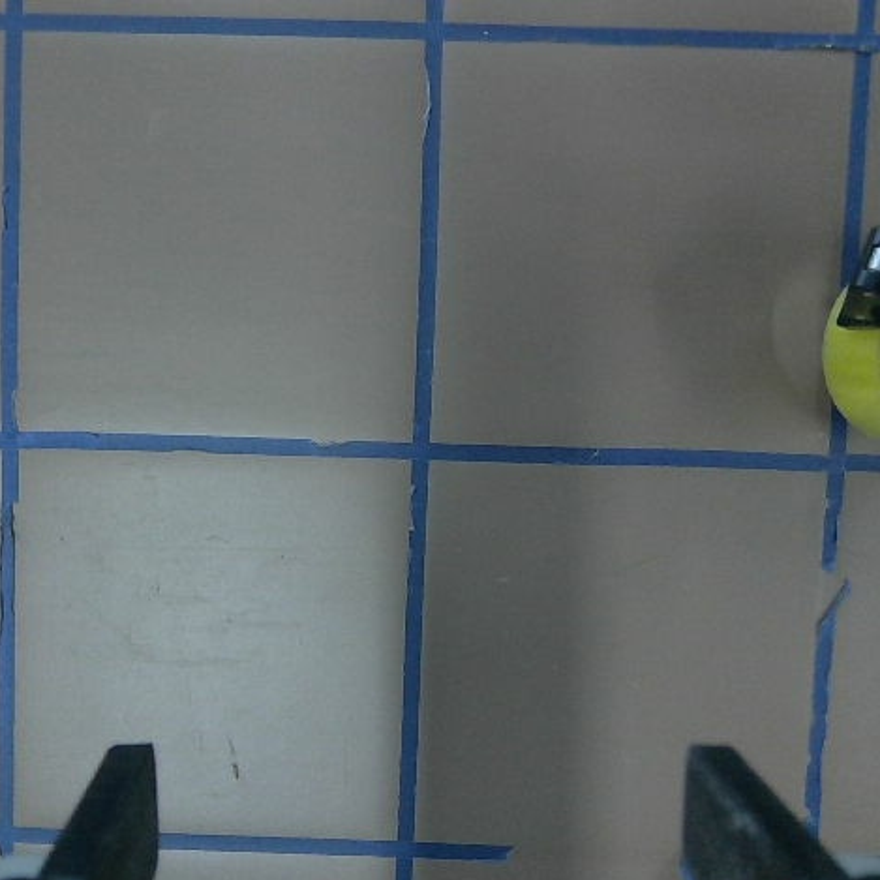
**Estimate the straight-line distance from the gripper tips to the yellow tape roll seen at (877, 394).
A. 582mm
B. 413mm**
B.

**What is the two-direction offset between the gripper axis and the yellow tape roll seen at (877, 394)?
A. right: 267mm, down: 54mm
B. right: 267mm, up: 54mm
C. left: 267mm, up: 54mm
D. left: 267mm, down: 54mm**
B.

